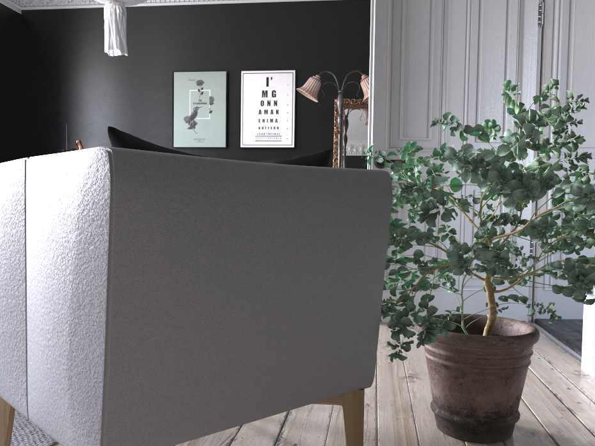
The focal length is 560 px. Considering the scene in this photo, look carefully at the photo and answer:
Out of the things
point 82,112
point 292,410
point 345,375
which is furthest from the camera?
point 82,112

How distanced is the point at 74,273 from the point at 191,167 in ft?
0.89

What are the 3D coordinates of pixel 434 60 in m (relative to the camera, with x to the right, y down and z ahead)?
(0.84, -1.00, 3.47)

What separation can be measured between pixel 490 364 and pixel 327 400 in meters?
0.55

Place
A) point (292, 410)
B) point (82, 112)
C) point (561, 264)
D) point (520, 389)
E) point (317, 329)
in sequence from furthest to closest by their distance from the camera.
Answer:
point (82, 112) → point (292, 410) → point (520, 389) → point (561, 264) → point (317, 329)

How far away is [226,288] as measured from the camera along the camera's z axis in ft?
3.42

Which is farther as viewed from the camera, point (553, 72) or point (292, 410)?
point (553, 72)

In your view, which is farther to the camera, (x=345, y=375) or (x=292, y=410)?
(x=292, y=410)

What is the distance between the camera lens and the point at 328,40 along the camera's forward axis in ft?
25.4

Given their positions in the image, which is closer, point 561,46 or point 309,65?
point 561,46

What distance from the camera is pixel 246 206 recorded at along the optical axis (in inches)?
41.8

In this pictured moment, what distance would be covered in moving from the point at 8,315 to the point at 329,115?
6851mm

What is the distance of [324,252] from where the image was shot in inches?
47.2

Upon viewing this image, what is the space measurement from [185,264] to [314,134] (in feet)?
22.8

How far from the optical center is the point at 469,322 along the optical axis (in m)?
1.96

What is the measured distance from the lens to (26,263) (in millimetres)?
1174

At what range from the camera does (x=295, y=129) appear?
7.80 meters

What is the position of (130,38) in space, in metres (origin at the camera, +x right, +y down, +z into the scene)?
(-2.38, -2.63, 8.13)

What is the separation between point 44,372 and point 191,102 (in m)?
7.27

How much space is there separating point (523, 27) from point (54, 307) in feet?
11.1

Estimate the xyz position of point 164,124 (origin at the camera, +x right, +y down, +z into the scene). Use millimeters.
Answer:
(-1899, -1407, 8100)

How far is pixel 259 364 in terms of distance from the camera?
1.13 meters

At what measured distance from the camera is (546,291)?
3.59 metres
